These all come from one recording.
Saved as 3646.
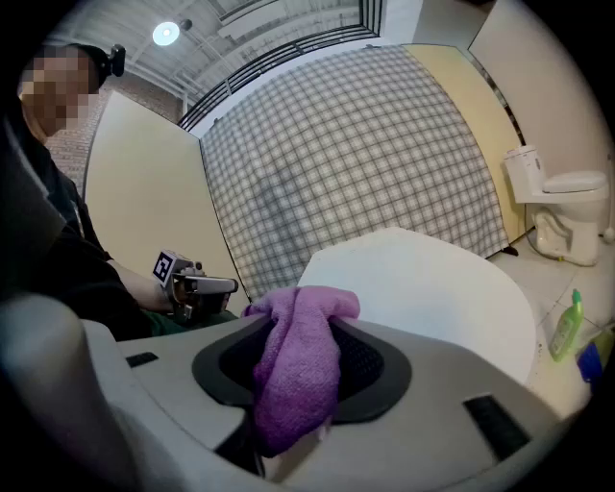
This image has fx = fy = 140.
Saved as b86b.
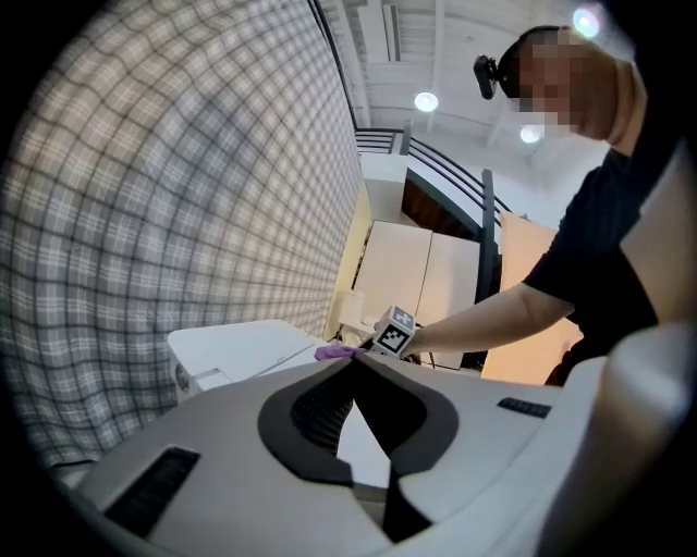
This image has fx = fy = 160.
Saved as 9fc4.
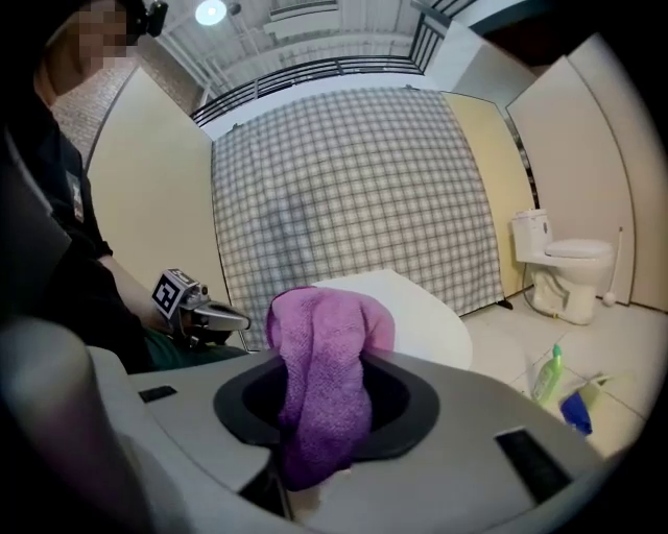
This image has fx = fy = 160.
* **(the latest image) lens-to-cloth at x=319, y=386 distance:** 8 centimetres
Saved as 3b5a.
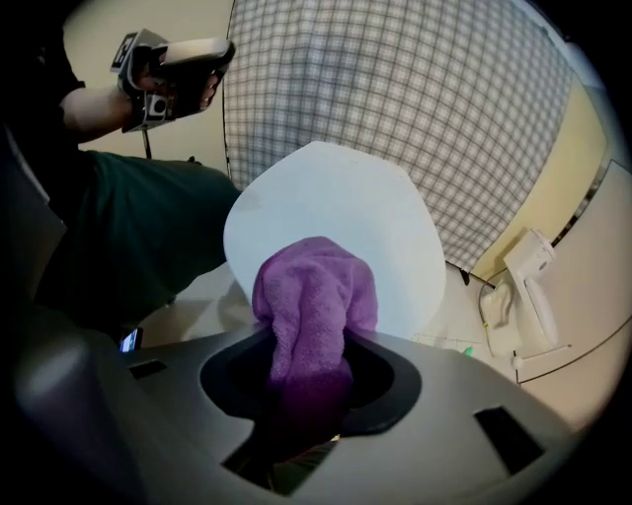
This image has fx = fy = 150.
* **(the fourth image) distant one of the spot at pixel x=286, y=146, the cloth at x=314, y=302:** the spot at pixel x=286, y=146
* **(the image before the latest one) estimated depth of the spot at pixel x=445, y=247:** 85 centimetres
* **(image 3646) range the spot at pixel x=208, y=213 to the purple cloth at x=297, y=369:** 121 centimetres
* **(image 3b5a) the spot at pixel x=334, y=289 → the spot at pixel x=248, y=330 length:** 6 centimetres
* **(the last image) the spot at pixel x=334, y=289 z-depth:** 9 centimetres
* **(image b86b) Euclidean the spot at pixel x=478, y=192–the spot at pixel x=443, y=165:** 74 centimetres
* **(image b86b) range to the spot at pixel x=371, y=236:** 233 centimetres
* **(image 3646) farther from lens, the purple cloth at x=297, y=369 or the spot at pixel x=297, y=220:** the spot at pixel x=297, y=220
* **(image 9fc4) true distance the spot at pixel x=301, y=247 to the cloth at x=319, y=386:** 86 centimetres
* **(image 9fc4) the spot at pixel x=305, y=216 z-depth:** 89 centimetres
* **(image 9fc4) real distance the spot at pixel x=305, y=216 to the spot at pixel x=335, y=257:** 30 centimetres
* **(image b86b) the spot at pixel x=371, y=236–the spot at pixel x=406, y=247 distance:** 52 centimetres
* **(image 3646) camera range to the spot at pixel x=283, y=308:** 9 centimetres
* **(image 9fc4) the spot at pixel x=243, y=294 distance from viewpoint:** 101 centimetres
